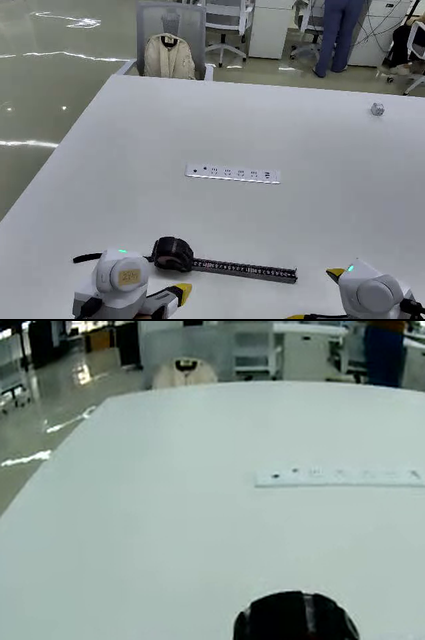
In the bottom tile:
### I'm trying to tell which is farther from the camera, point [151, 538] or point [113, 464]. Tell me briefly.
Of point [151, 538] and point [113, 464], the camera is farther from point [113, 464].

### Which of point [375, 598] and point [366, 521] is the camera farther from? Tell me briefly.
Depth comparison of point [375, 598] and point [366, 521]: the farther is point [366, 521].

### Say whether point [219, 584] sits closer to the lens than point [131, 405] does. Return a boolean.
true

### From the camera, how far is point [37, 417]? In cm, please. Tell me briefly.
Point [37, 417] has a depth from the camera of 381.2 cm.

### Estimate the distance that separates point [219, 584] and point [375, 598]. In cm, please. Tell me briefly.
The distance separating point [219, 584] and point [375, 598] is roughly 15.7 cm.

